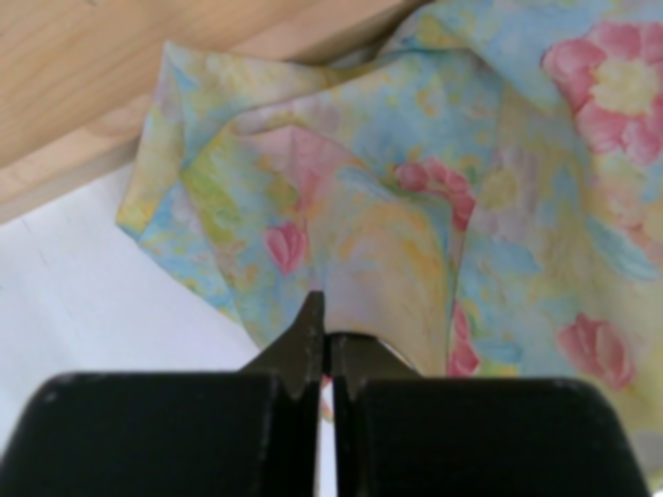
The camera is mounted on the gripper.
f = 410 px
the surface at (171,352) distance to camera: 31 cm.
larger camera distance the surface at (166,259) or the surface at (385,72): The surface at (166,259).
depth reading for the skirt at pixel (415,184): 25 cm.
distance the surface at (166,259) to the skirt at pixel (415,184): 17 cm.
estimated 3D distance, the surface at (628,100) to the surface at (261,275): 20 cm.
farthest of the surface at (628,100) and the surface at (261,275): The surface at (261,275).
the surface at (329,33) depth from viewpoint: 21 cm.
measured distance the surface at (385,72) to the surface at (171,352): 25 cm.
